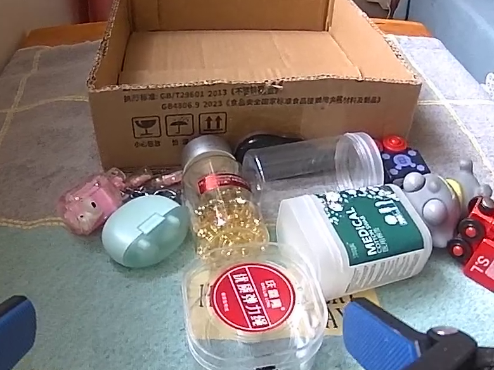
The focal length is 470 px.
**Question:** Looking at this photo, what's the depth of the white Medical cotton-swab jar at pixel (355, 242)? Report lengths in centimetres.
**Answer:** About 25.8 centimetres.

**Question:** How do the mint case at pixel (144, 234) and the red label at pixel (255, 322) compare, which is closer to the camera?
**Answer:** The red label is the nearer one.

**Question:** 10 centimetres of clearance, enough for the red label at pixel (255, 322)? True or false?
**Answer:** True

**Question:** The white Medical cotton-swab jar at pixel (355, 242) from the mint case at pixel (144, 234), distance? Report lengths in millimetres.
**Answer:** That's roughly 130 millimetres.

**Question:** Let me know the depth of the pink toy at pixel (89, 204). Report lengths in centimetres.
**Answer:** It's roughly 31.6 centimetres from the lens.

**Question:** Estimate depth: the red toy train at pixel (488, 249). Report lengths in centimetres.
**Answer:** Maybe 25.9 centimetres.

